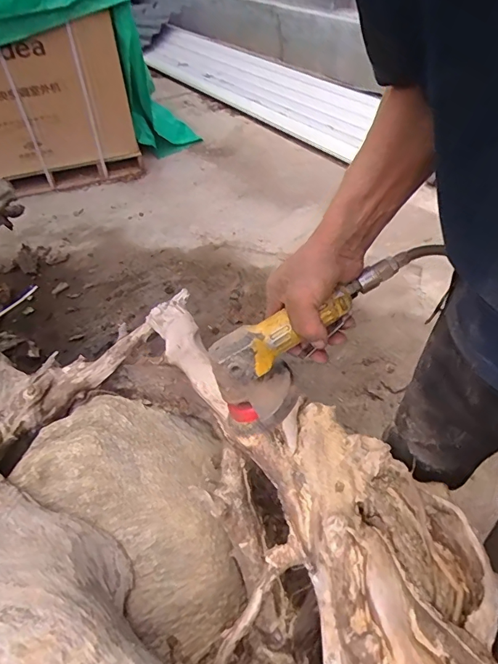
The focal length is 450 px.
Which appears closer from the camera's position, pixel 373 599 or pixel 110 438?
pixel 373 599

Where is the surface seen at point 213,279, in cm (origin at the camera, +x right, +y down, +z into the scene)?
(-14.8, -21.8, 187.7)

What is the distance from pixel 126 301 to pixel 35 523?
4.020ft

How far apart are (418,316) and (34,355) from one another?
1.36 meters

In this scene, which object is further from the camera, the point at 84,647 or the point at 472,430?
the point at 472,430

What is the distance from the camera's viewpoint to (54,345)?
1630mm

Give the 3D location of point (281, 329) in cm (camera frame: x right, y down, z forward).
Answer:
(3.5, -0.2, 48.0)

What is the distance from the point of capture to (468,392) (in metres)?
0.55

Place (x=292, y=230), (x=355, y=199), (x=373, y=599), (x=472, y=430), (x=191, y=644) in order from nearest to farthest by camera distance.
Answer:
(x=355, y=199), (x=373, y=599), (x=472, y=430), (x=191, y=644), (x=292, y=230)

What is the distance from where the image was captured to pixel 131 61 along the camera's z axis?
2.37 m

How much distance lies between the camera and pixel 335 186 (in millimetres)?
2394

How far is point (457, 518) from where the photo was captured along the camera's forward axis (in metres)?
0.57

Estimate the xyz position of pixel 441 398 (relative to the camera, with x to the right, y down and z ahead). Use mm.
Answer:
(253, 88, 589)

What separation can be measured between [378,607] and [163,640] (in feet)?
1.34

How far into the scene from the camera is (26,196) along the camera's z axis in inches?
100.92

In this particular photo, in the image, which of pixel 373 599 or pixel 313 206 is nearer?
pixel 373 599

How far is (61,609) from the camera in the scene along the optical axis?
545mm

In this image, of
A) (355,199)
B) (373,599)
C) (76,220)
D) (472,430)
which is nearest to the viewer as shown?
(355,199)

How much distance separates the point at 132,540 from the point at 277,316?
476 millimetres

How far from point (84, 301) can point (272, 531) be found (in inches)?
50.30

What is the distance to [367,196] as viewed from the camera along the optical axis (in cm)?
44.1

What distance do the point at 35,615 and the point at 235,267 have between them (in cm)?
152.3

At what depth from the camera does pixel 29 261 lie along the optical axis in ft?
6.71
